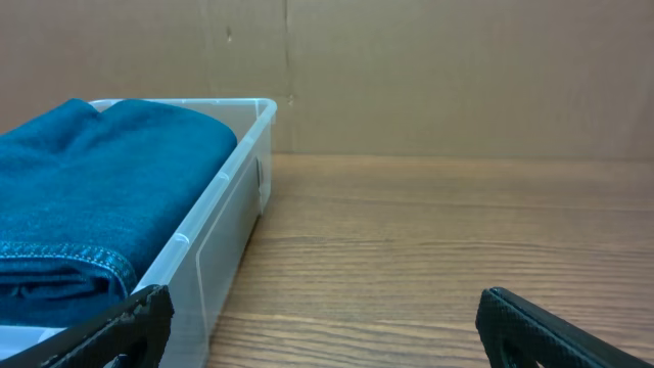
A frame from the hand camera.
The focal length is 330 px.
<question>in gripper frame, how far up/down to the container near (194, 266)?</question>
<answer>2.7in down</answer>
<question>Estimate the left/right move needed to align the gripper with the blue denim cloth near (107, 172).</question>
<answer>7.6in left</answer>
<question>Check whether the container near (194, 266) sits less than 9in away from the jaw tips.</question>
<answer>Yes</answer>
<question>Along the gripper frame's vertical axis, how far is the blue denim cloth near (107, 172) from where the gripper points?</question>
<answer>1.6in down</answer>
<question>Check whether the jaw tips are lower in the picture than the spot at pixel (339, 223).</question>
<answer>Yes</answer>
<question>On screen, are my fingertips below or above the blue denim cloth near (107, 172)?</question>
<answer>Below</answer>
